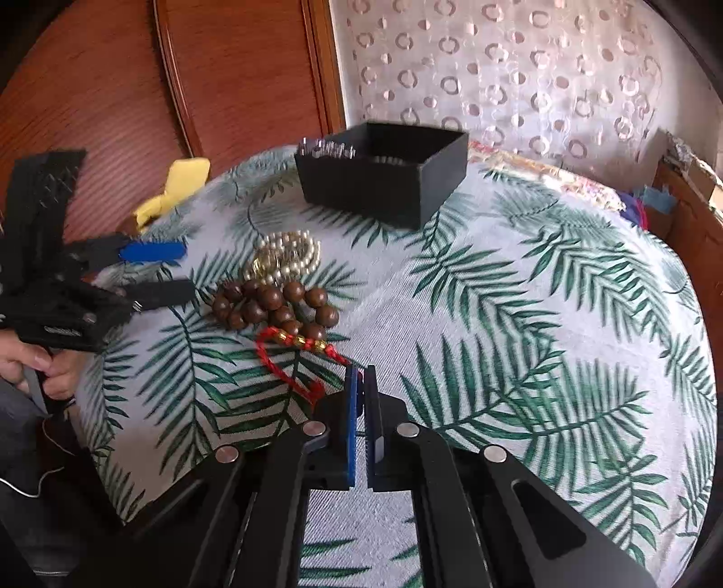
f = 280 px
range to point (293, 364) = 15 cm.
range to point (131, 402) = 14 cm.
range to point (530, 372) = 13 cm.
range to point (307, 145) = 22 cm.
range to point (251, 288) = 18 cm.
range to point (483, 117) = 147 cm.
